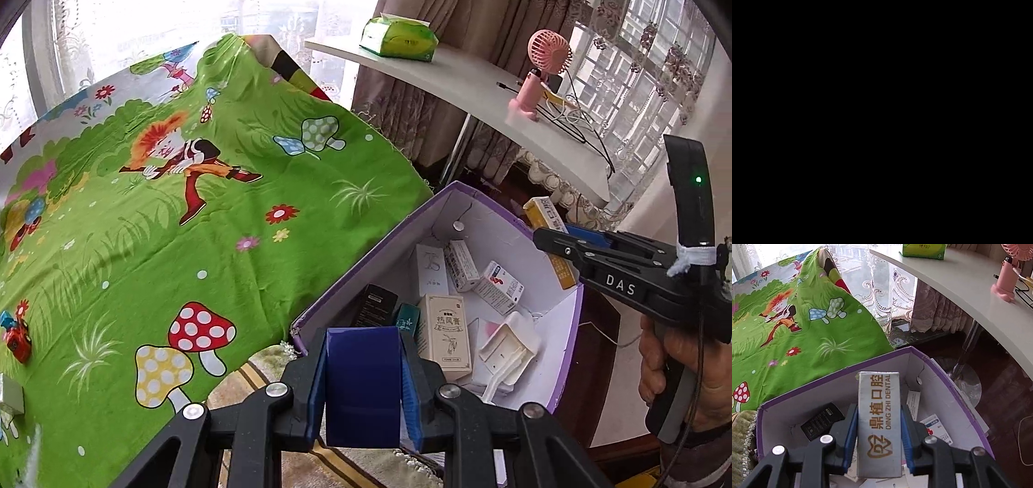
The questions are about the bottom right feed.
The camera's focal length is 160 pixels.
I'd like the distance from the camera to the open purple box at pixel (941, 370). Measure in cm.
25 cm.
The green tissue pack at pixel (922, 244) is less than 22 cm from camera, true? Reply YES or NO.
NO.
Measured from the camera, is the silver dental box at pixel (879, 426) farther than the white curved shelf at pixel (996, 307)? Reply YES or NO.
NO.
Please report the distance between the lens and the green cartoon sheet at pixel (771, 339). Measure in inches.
13 in.
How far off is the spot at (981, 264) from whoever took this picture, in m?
0.44 m.
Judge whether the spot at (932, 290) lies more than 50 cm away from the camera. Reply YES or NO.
YES.
